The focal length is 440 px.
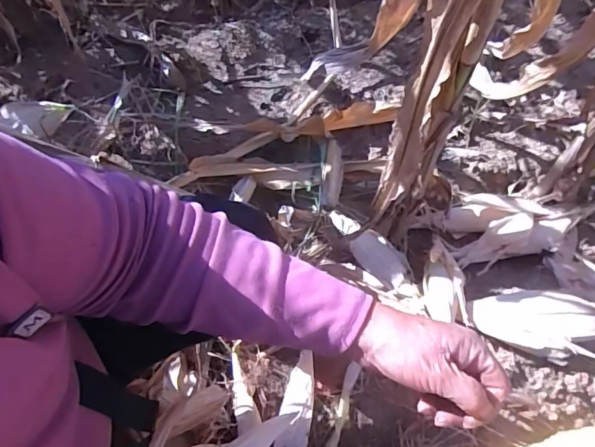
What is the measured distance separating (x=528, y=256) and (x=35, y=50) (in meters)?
1.310

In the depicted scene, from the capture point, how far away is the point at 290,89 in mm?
1094

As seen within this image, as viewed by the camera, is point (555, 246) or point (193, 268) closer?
point (193, 268)

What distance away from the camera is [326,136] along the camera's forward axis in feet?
2.967

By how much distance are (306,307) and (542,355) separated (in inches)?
22.97

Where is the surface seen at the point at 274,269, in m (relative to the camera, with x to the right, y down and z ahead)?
(-0.019, 0.038, 0.360)

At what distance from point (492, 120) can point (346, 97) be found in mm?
333

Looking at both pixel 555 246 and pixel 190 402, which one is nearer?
pixel 190 402

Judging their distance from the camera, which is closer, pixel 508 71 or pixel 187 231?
pixel 187 231

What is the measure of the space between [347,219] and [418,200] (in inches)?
7.25

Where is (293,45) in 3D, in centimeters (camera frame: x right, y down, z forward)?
(-1.1, -45.9, 113.4)

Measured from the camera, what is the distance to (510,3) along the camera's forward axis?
46.89 inches

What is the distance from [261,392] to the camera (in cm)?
73.5

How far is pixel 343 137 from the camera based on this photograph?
40.22 inches

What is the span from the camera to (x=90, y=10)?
1.142 m

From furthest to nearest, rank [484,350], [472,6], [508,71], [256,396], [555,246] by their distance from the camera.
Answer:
1. [508,71]
2. [555,246]
3. [256,396]
4. [472,6]
5. [484,350]

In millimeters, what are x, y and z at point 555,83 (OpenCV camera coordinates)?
(607, -330, 1034)

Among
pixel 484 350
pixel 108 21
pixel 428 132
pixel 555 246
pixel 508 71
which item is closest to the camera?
pixel 484 350

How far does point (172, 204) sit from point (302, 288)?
130mm

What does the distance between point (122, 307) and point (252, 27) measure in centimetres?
97.9

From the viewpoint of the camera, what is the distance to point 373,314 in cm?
34.4

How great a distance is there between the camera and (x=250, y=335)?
37.6 cm

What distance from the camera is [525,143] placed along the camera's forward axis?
103.4 cm
